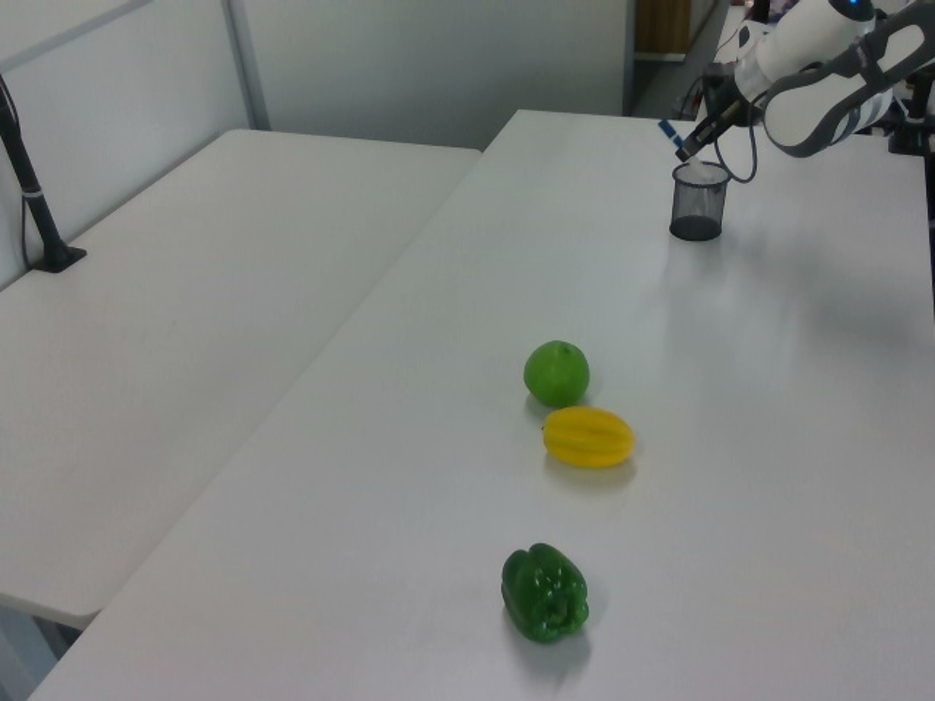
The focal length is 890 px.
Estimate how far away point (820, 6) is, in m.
1.081
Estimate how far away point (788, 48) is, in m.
1.131
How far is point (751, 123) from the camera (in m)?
1.268
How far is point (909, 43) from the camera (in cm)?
95.3
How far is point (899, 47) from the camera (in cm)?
96.2
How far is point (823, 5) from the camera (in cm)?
107.8
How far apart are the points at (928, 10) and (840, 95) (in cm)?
12.4
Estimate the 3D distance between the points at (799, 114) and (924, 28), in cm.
16.1
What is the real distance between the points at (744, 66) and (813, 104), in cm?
18.4
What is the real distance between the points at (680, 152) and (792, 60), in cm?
26.4
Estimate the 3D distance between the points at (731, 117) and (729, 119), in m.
0.004
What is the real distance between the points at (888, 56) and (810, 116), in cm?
10.9
